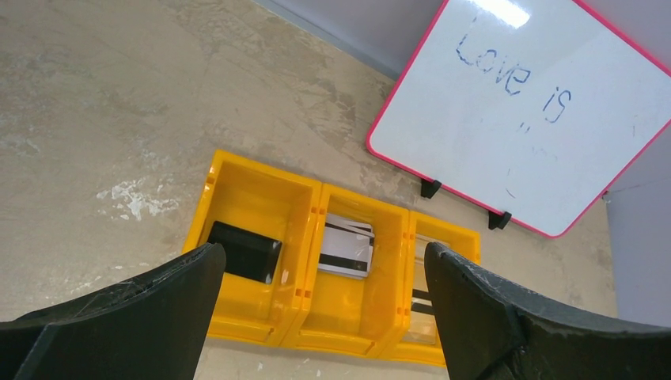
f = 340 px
Question: So how long's the yellow bin at column 348, row 322 (centimeters)? No need to be exact.
Answer: 18 centimeters

Question: How much distance separates the camera from the yellow bin at column 348, row 322 (centimeters)? No need to be exact.
Answer: 43 centimeters

